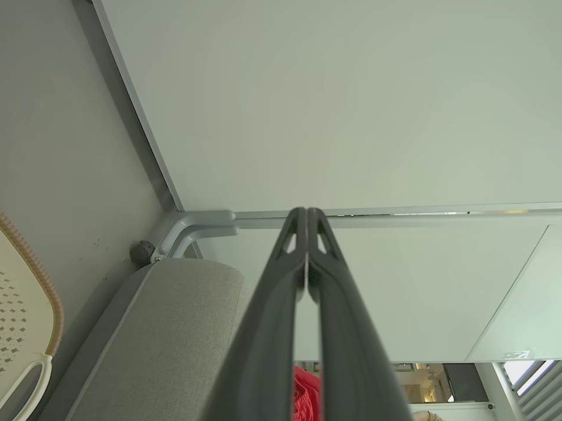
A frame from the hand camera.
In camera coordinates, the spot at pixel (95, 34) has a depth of 0.66 meters.
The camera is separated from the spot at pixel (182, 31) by 0.60 meters.
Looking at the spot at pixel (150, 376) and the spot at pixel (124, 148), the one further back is the spot at pixel (124, 148).
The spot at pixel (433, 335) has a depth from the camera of 1.28 meters.
